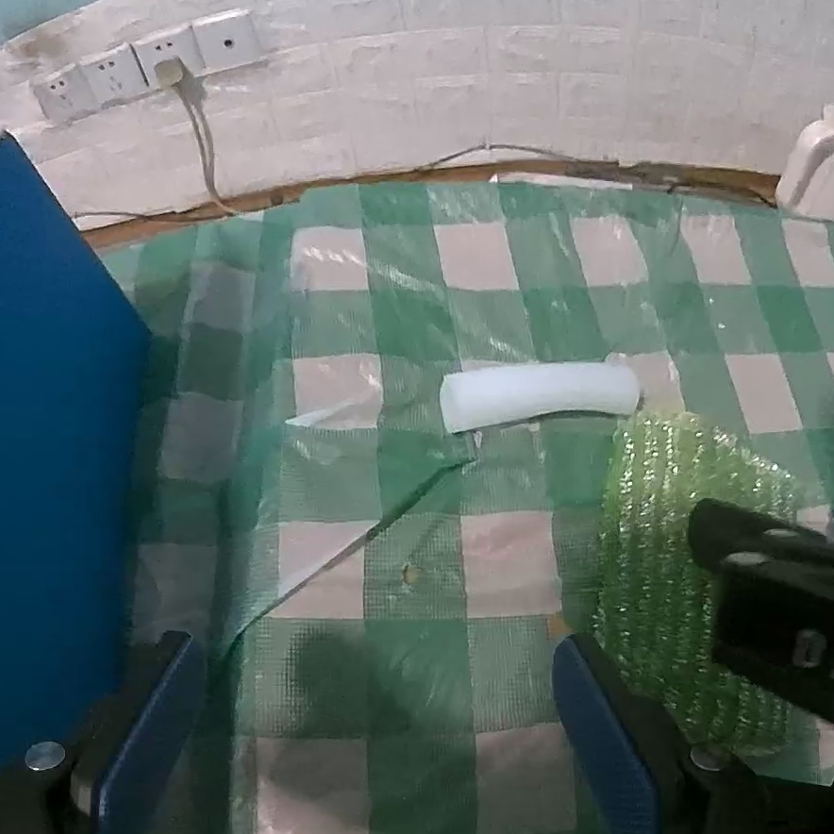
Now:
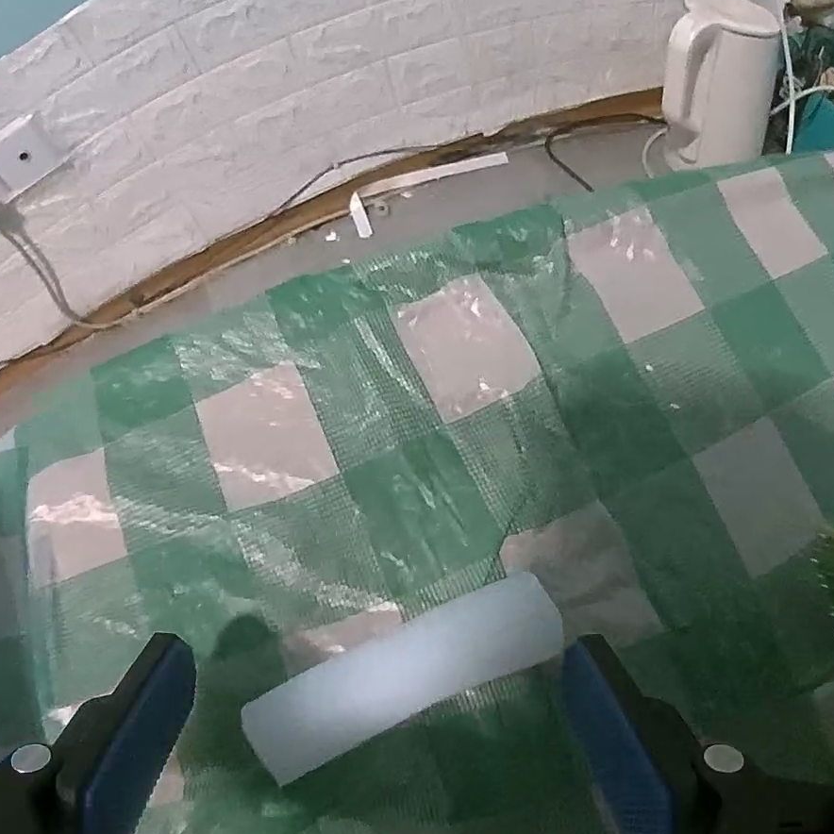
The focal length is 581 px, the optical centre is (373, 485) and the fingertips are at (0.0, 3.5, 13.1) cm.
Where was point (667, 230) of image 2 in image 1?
[742, 234]
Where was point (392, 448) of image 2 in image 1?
[554, 287]
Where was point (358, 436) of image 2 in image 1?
[535, 274]
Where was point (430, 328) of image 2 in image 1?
[590, 234]
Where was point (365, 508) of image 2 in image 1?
[531, 311]
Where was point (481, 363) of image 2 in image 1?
[615, 262]
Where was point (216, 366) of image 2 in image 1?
[451, 209]
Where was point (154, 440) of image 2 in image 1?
[400, 235]
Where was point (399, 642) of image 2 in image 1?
[546, 370]
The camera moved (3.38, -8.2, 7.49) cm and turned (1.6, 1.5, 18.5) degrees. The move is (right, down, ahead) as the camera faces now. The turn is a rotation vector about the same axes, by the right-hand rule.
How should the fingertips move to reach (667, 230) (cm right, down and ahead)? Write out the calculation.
Same point in image 1: (742, 234)
Lens distortion: too large to triangulate
Depth ≈ 14.4 cm
Right of the camera ≈ 8.7 cm
Down from the camera ≈ -7.5 cm
Offset = (right, down, depth) − fingertips = (8.7, -7.5, 14.4) − (0.0, 3.5, 13.1) = (8.7, -11.0, 1.3) cm
Would the fingertips close on that exact spot? no
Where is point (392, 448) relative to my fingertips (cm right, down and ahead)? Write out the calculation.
Same point in image 1: (554, 287)
Lens distortion: too large to triangulate
Depth ≈ 14.4 cm
Right of the camera = (x − centre x) × depth ÷ focal length = (392 − 373) × 14.4 ÷ 581 = 0.5 cm
Down from the camera = (y − centre y) × depth ÷ focal length = (448 − 485) × 14.4 ÷ 581 = -0.9 cm
Offset = (right, down, depth) − fingertips = (0.5, -0.9, 14.4) − (0.0, 3.5, 13.1) = (0.5, -4.4, 1.3) cm
Would the fingertips close on that exact spot? no
